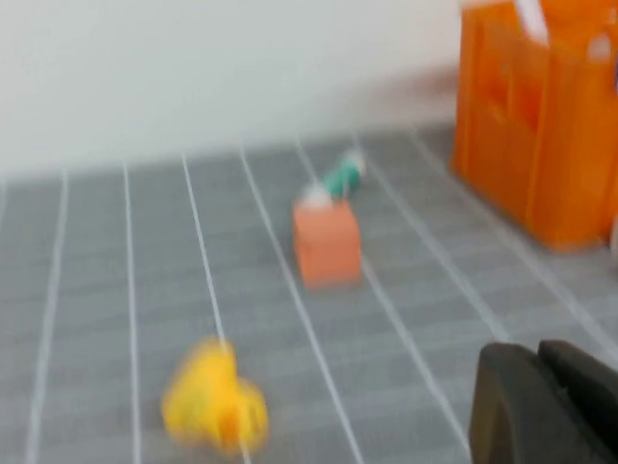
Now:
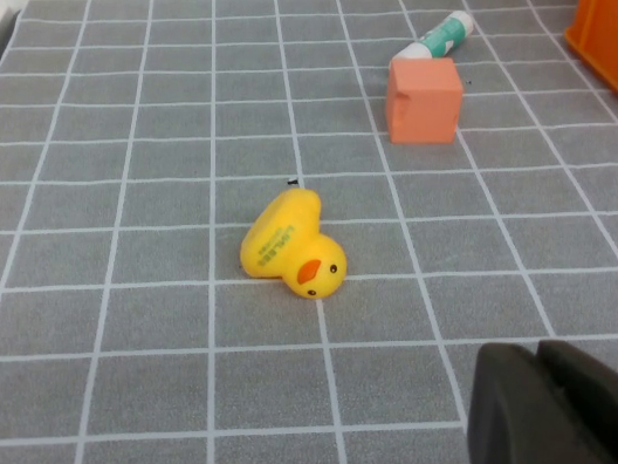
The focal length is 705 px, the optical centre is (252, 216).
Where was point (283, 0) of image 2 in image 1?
[191, 159]
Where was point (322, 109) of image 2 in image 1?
[235, 261]
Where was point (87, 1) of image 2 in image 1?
[4, 184]
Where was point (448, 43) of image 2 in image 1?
[345, 186]
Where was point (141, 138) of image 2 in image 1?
[60, 314]
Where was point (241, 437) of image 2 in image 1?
out of view
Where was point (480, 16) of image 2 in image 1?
[373, 155]
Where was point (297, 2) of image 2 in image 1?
[206, 162]
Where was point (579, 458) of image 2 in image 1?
on the gripper
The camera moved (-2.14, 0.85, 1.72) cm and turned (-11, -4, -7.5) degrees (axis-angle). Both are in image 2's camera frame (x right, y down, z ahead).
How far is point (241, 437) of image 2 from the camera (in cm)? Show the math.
Same point in image 1: out of view, so can't triangulate
Depth by eye ≈ 28.0 cm
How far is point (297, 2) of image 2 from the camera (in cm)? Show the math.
Same point in image 1: (206, 162)
Lens distortion: small
Without the rotation = (206, 162) rotated by (11, 4, 7.5) degrees = (271, 20)
Disparity in x = 271 − 297 = -26 px
Pixels from centre = 271 − 252 = 19 px
Depth = (focal length × move right − pixels from centre × move ahead) ÷ disparity = (705 × (-2.14) − 19 × 1.72) ÷ (-26) = (-1508.7 − 32.68) ÷ (-26) = -1541.38 ÷ (-26) = 59.3 cm
